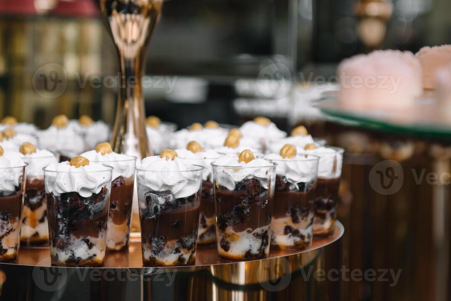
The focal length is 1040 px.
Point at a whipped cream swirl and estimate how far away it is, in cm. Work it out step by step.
Pixel: (76, 178)
Opposite edges: (44, 180), (111, 177)
Apparent size = sqrt((111 - 44)**2 + (180 - 177)**2) = 67 px
Physical size ~ 5.4 cm
Depth = focal length * physical size / apparent size = 1040 * 5.4 / 67 = 83.8 cm
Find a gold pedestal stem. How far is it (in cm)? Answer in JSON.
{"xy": [130, 43], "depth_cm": 98.0}
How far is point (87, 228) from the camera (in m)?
0.86
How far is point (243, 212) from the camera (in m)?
0.88
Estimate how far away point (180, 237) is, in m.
0.86
